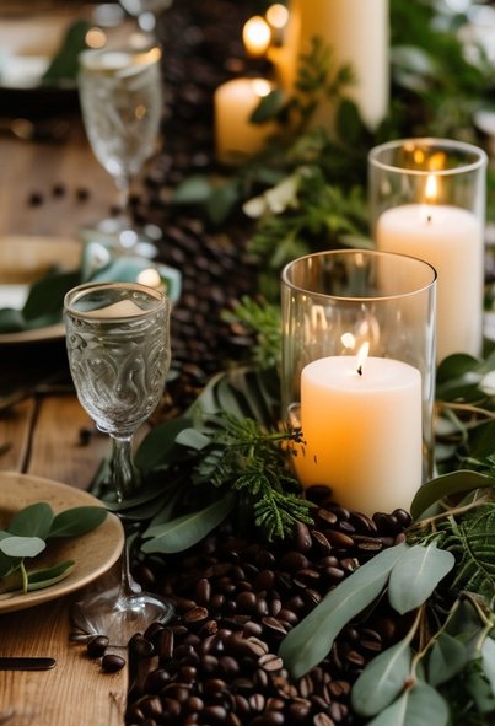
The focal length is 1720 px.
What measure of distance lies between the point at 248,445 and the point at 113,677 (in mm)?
206

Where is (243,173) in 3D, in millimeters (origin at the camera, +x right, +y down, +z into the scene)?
(-4, -202, 1839)

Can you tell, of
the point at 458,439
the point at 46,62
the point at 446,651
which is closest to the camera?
the point at 446,651

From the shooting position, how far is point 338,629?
1028mm

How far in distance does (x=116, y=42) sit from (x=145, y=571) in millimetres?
1369

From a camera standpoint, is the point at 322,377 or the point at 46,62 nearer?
the point at 322,377

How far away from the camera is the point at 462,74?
2045mm

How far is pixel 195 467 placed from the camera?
1.21m

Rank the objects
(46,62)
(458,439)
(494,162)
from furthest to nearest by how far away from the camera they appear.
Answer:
(46,62) > (494,162) > (458,439)

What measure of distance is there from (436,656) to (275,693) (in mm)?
98

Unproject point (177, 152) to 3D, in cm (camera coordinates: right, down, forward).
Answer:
(-8, -25, 201)

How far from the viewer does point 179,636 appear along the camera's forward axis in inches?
42.7

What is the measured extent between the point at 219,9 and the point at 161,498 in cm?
143

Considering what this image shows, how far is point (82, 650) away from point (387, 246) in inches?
20.0

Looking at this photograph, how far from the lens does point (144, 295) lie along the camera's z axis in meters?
1.20

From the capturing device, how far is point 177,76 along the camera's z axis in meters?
2.21

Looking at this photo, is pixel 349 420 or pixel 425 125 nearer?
pixel 349 420

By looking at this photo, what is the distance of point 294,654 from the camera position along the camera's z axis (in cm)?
102

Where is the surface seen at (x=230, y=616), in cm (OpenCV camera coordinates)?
(-1, 16, 109)

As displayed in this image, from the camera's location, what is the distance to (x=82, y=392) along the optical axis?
3.81 feet

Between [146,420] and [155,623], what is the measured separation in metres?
0.23

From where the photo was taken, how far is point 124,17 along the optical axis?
100 inches

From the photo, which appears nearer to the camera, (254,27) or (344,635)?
(344,635)
